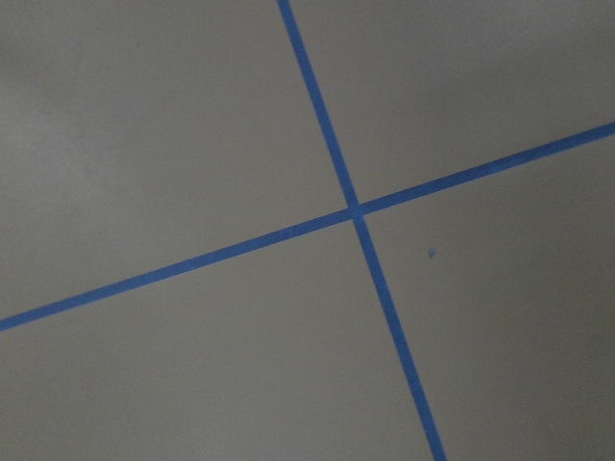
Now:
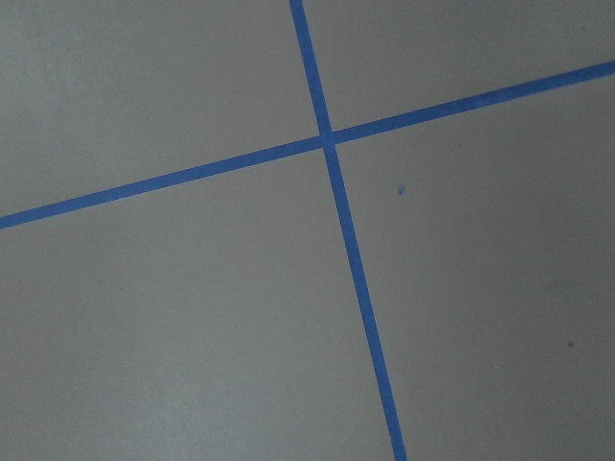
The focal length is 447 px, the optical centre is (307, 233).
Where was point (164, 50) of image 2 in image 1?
[199, 142]
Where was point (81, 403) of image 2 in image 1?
out of view
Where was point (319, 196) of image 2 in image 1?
[352, 265]
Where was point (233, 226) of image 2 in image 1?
[272, 300]
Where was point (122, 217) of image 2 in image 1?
[163, 299]
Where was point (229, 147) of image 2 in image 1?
[263, 225]
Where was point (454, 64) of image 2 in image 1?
[467, 135]
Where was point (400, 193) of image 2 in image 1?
[430, 256]
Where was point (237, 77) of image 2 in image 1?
[268, 161]
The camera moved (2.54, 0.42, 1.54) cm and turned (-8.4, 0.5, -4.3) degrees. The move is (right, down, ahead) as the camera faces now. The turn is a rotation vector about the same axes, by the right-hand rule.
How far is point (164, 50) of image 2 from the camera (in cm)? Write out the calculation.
In image 1: (199, 142)
Lens distortion: small
Corrected for the turn = (199, 142) rotated by (8.4, -0.5, 4.3) degrees = (200, 62)
Disparity in x = 200 − 164 = 36 px
Pixels from centre = 200 − 307 = -107 px
Depth = (focal length × move right − pixels from centre × move ahead) ÷ disparity = (447 × 2.54 − (-107) × 1.54) ÷ 36 = (1135.38 − (-164.78)) ÷ 36 = 1300.16 ÷ 36 = 36.1 cm
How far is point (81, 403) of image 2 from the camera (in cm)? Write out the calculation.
In image 1: out of view, so can't triangulate
Depth ≈ 39.8 cm
